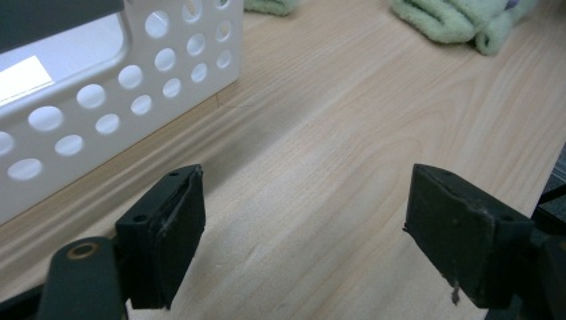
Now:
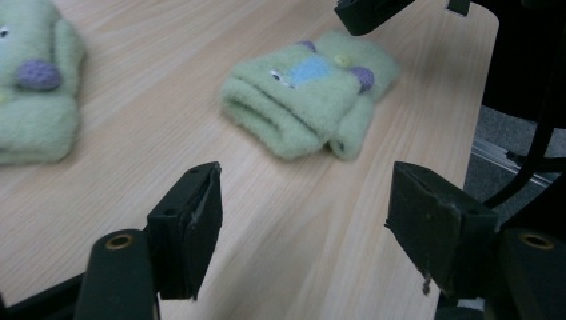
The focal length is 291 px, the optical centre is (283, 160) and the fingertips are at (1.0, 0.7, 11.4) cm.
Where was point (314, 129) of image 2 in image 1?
[472, 18]
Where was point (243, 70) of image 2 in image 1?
out of view
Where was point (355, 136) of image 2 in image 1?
[500, 34]
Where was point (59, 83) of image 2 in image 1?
out of view
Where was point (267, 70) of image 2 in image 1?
out of view
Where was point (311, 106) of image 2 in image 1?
[472, 2]
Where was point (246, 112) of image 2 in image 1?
[413, 7]
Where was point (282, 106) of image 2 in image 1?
[447, 1]
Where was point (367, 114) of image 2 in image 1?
[507, 26]
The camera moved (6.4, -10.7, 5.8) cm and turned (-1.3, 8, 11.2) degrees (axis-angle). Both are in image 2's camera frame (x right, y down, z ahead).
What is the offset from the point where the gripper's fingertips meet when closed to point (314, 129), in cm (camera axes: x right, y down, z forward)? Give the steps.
In image 1: (472, 18)
Lens distortion: small
With the camera's turn undone = (472, 18) rotated by (1.3, -8, -11.2) degrees = (392, -8)
Parallax in y = -8 − 129 = -137 px
Pixels from centre = -8 − 160 = -168 px
Depth = (focal length × move down − pixels from centre × move ahead) / parallax = (291 × (-10.7) − (-168) × 5.8) / (-137) = (-3113.7 − (-974.4)) / (-137) = -2139.3 / (-137) = 15.6 cm
Right of the camera = (x − centre x) × depth / focal length = (314 − 283) × 15.6 / 291 = 1.7 cm
Down from the camera = (y − centre y) × depth / focal length = (129 − 160) × 15.6 / 291 = -1.7 cm
From the fingertips = (right, down, depth) − fingertips = (1.7, -1.7, 15.6) − (1.0, 0.7, 11.4) = (0.7, -2.4, 4.2) cm
Between the fingers? no
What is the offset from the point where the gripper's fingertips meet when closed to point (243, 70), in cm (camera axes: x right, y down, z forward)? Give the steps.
In image 1: out of view, so can't triangulate
Estimated depth ≈ 16.7 cm
Right of the camera = (x − centre x) × depth / focal length = (243 − 283) × 16.7 / 291 = -2.3 cm
Down from the camera = (y − centre y) × depth / focal length = (70 − 160) × 16.7 / 291 = -5.2 cm
From the fingertips = (right, down, depth) − fingertips = (-2.3, -5.2, 16.7) − (1.0, 0.7, 11.4) = (-3.3, -5.9, 5.3) cm
Between the fingers? no
